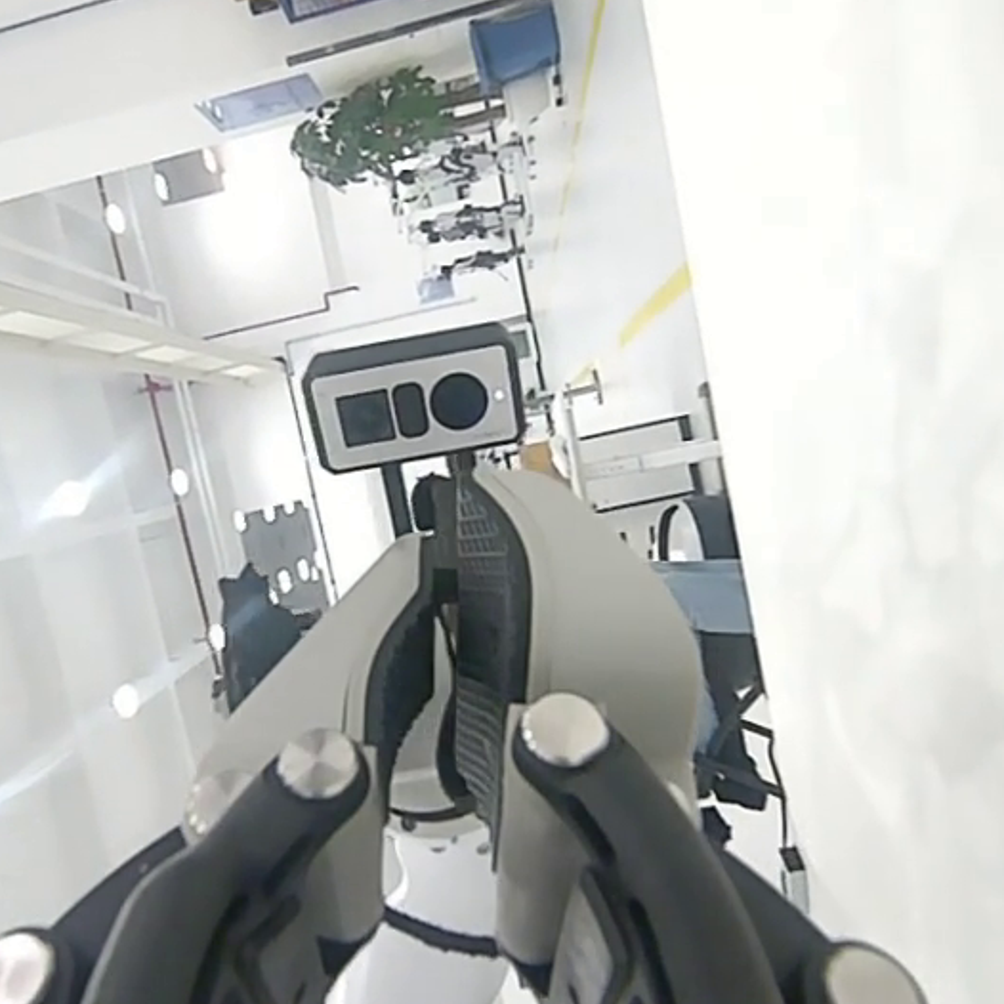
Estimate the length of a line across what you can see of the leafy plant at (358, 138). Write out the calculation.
Actual span ≈ 100.5 cm
Edge pixels: (306, 169), (440, 92)
Span in the image = √((440 - 306)² + (169 - 92)²) = 155 px
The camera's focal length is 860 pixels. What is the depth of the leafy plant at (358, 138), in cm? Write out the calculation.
Distance = focal length · actual span / span in the image = 860 · 100.5 / 155 = 557.6 cm
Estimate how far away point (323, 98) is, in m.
5.367
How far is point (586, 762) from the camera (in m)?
0.081
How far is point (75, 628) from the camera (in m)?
5.888
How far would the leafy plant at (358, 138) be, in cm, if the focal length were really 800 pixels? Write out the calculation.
Distance = focal length · actual span / span in the image = 800 · 100.5 / 155 = 518.7 cm
